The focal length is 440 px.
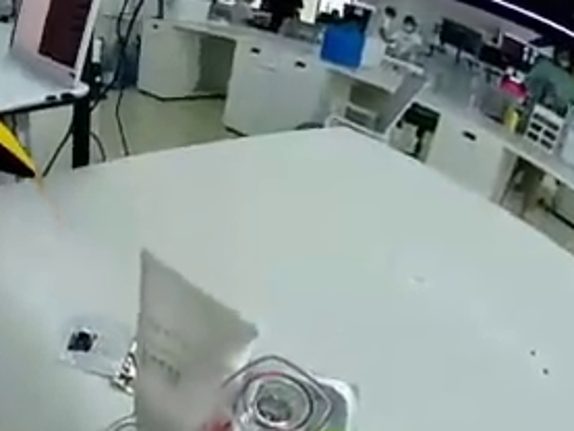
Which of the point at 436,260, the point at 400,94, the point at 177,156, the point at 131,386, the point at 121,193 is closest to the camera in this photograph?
the point at 131,386

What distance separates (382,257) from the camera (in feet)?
1.997

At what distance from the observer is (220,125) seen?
324.5cm

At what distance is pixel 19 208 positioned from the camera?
0.495 metres

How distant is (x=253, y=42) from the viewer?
2870mm

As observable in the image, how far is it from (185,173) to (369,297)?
0.359 metres

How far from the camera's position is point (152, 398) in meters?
0.180

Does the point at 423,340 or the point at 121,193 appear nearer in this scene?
the point at 423,340

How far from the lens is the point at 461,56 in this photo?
4.678 meters

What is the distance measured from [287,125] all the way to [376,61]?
934 millimetres

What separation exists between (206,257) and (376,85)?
219.5 cm

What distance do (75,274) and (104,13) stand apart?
3982mm

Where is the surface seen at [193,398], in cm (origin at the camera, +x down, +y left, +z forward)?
(7.6, 3.7, 16.7)

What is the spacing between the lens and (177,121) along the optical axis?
3.157 meters

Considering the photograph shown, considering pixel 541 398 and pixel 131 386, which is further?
pixel 541 398

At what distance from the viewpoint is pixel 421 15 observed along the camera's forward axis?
506.6 centimetres

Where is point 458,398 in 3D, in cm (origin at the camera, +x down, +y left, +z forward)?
(17.7, -18.8, 40.2)

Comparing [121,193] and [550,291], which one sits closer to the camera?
[121,193]

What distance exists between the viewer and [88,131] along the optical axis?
2.548 feet

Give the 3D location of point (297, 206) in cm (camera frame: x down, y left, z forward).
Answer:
(-1.5, -1.6, 68.0)

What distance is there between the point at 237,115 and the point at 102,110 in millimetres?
1028

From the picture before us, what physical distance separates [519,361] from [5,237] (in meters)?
0.656

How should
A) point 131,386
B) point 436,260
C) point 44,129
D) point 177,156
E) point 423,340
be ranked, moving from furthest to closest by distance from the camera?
1. point 44,129
2. point 177,156
3. point 436,260
4. point 423,340
5. point 131,386
